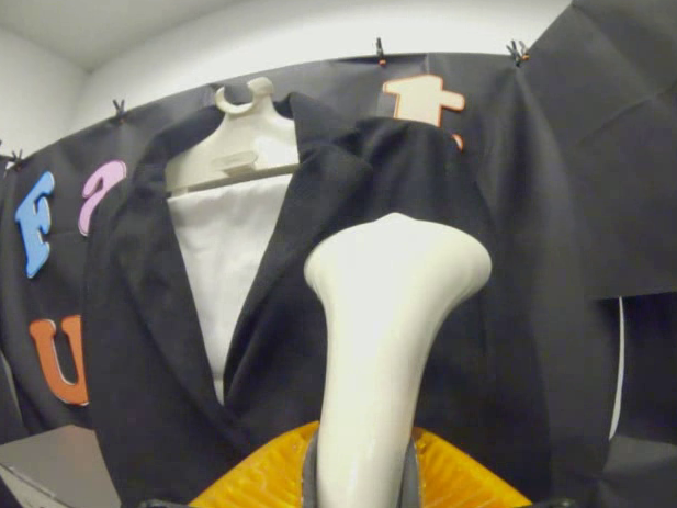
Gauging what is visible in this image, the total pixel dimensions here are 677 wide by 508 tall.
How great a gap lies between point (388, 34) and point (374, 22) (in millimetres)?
100

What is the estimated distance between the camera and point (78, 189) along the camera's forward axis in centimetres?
82.6

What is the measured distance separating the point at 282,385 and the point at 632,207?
0.62 metres

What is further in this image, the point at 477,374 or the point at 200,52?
the point at 200,52

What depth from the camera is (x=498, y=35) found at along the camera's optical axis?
0.78 meters

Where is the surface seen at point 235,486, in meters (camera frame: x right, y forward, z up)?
(-0.032, 0.077, -0.075)

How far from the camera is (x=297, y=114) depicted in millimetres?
294

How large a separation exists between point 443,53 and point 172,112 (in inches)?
30.02

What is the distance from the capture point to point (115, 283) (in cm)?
26.7

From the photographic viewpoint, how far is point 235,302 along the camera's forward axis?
0.836 feet

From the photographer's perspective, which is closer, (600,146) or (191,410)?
(191,410)

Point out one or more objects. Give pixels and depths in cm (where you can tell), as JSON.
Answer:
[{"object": "garment steamer", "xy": [382, 343], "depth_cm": 11.7}, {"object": "dark jacket", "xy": [429, 183], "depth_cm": 25.4}, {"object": "white shirt", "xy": [224, 256], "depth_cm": 27.0}, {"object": "grey bench", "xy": [55, 469]}, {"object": "pale hanger", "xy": [240, 146]}]

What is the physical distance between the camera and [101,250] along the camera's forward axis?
29.1 cm

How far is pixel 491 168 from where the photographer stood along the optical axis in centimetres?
71.1

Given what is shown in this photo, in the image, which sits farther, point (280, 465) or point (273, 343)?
point (273, 343)

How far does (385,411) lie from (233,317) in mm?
174

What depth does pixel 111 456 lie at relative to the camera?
227 millimetres

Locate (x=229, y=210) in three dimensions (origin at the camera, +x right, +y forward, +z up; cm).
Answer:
(-8.8, 27.7, 4.2)
